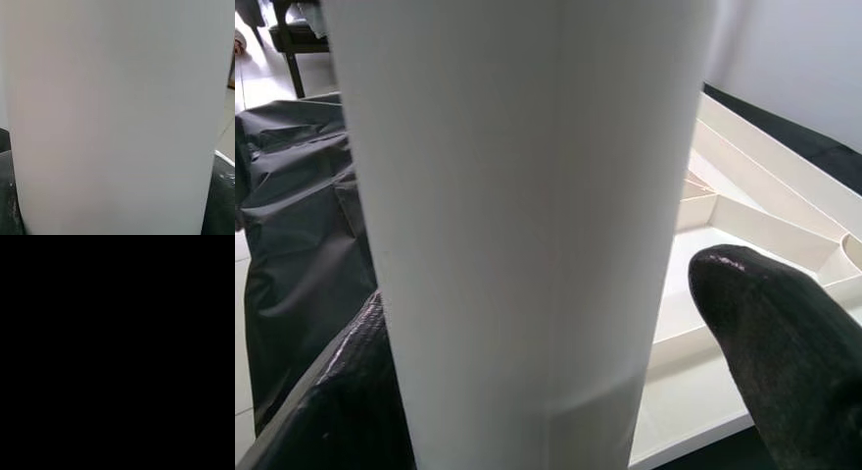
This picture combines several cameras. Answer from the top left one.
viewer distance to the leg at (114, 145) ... 5.6 centimetres.
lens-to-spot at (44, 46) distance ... 5.4 centimetres.
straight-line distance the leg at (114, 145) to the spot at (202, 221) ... 2.4 centimetres.
